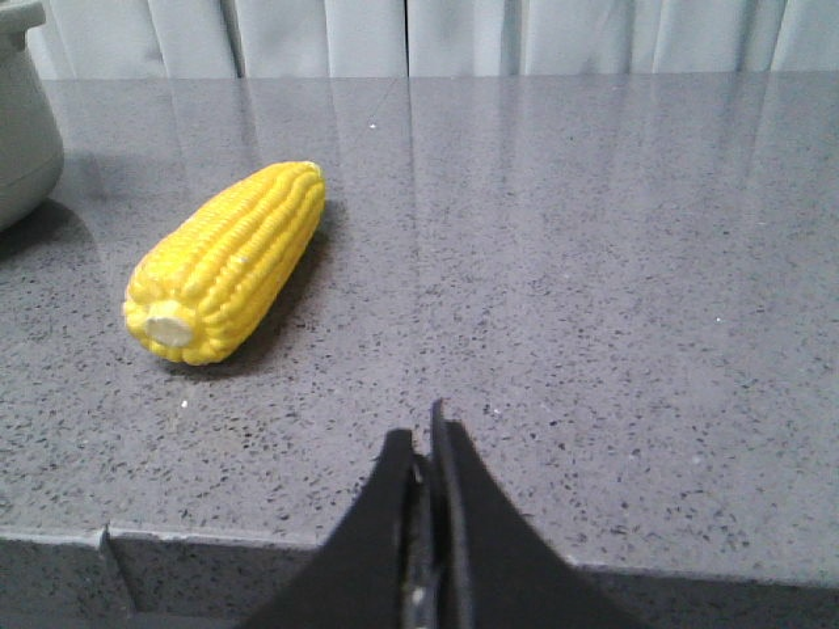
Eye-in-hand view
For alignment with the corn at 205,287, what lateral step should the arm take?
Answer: 8.2 cm left
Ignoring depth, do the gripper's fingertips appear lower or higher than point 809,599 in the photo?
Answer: higher
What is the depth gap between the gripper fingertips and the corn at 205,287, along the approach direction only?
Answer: 12.8 cm
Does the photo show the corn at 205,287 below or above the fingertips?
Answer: above
